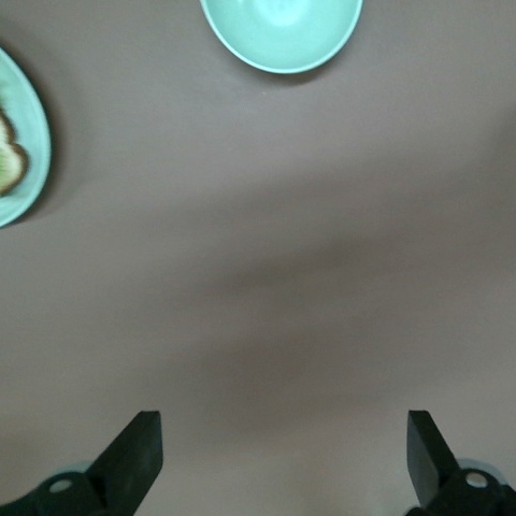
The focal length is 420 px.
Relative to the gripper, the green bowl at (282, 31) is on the left.
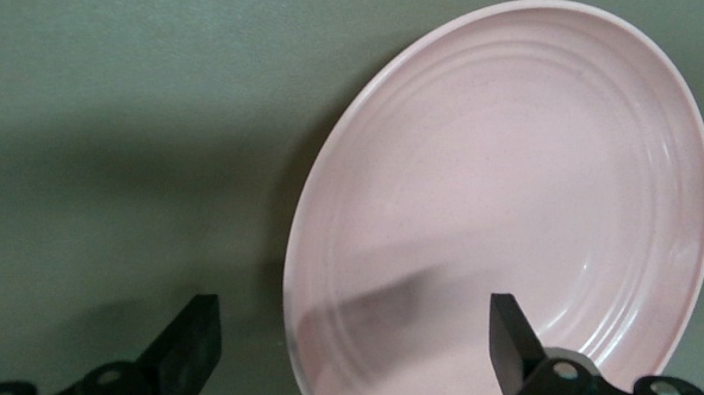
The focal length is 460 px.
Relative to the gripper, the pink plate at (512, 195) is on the right.
